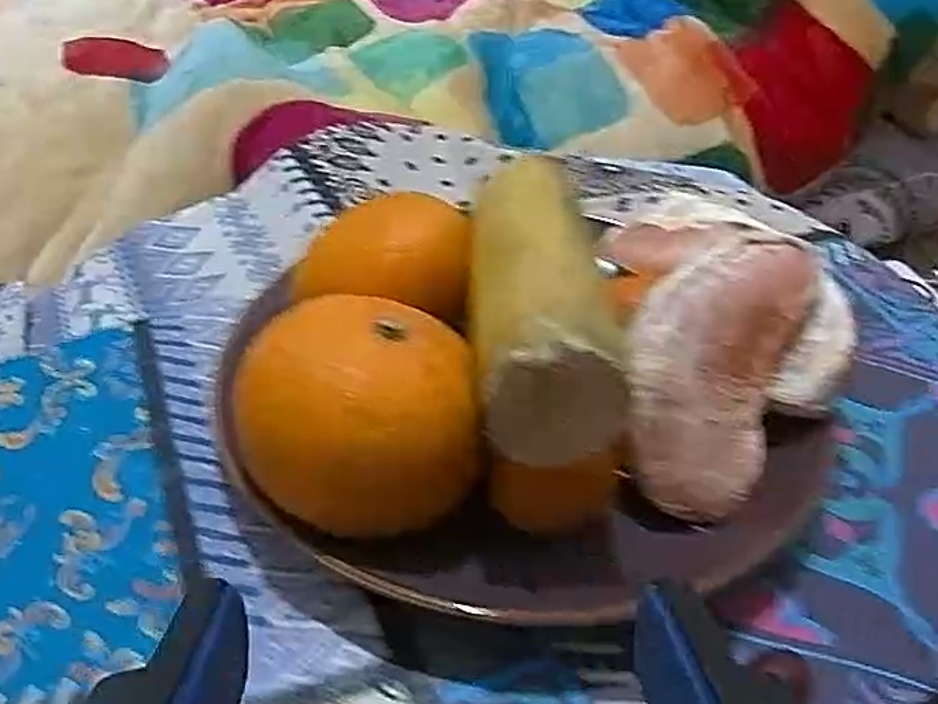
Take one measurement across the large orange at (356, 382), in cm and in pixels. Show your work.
Actual size ≈ 6.0 cm
Endpoints: (356, 296), (356, 537)
Size in pixels = 537 - 296 = 241 px
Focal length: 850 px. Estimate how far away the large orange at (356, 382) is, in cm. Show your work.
Distance from the camera = focal length × actual size / size in pixels = 850 × 6.0 / 241 = 21.2 cm
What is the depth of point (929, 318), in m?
0.32
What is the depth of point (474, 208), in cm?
24.8
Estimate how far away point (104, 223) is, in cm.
43.9
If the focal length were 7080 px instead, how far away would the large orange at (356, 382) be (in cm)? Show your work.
Distance from the camera = focal length × actual size / size in pixels = 7080 × 6.0 / 241 = 176.3 cm
